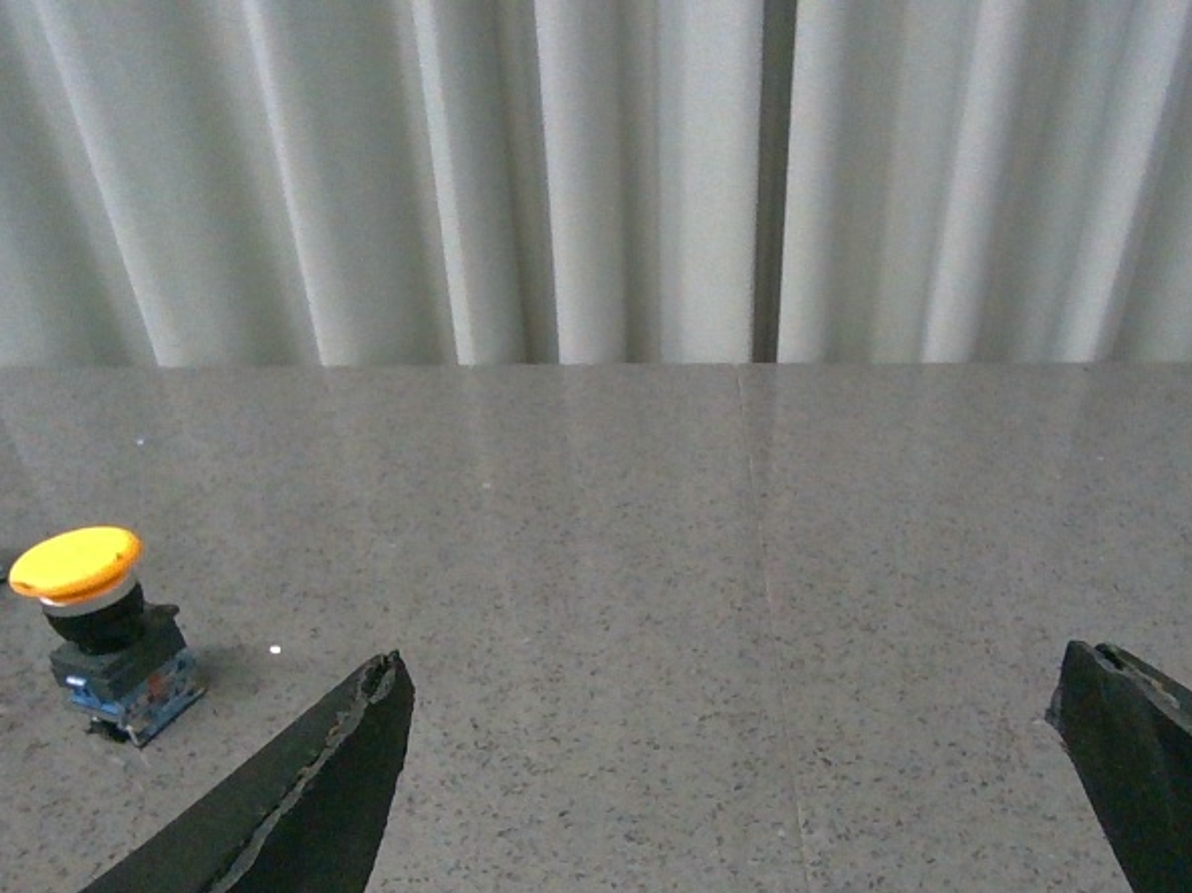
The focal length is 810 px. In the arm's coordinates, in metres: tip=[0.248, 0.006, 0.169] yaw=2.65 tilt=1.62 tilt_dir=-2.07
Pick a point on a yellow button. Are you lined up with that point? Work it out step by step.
Yellow button: at (69, 569)
Where the gripper would land if lowered vertically: below the picture
Error right in the picture ≈ -0.206 m
Error up in the picture ≈ 0.149 m
Picture right, in the arm's axes = (cos(yaw), sin(yaw)) = (cos(2.65), sin(2.65)) = (-0.882, 0.472)
Picture up, in the arm's axes = (-sin(yaw), cos(yaw)) = (-0.472, -0.882)
Move = error right × picture right + error up × picture up = -0.206 × (-0.882, 0.472) + 0.149 × (-0.472, -0.882) = (0.111, -0.229) m
New position = tip + move = (0.248, 0.006) + (0.111, -0.229) = (0.359, -0.223) m
Distance to move = √(0.111² + (-0.229)²) = 0.254 m
Lined up (within 0.02 m)? 0.254 ≥ 0.02, so no
